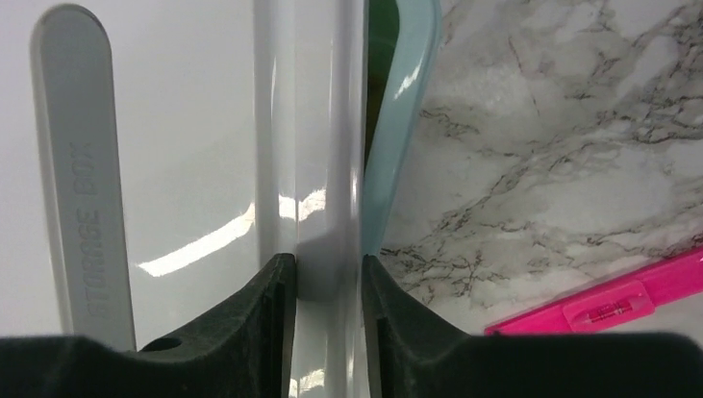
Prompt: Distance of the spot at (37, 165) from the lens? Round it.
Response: 0.17 m

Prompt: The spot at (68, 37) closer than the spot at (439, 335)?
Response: No

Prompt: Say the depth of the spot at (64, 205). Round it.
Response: 0.18 m

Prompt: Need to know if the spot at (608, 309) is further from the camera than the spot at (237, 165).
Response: Yes

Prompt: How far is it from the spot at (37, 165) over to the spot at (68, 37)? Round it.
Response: 0.06 m

